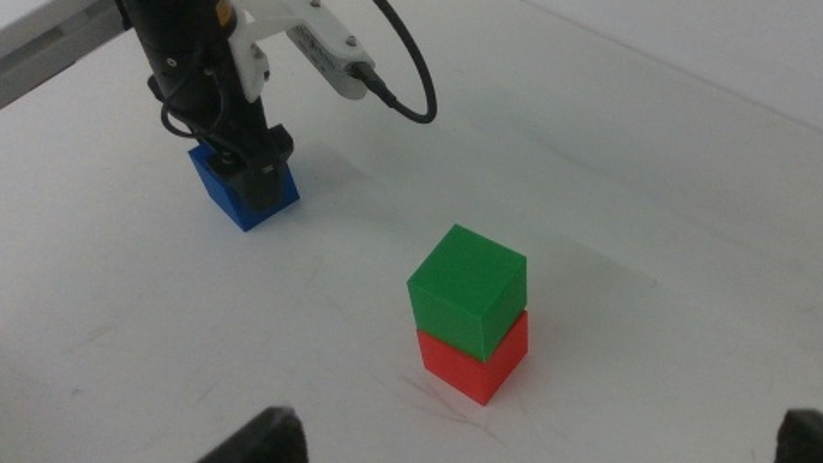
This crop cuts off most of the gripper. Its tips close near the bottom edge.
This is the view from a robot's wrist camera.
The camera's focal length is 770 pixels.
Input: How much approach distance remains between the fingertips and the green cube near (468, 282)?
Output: Roughly 30.0cm
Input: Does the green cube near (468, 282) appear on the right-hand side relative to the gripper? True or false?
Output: False
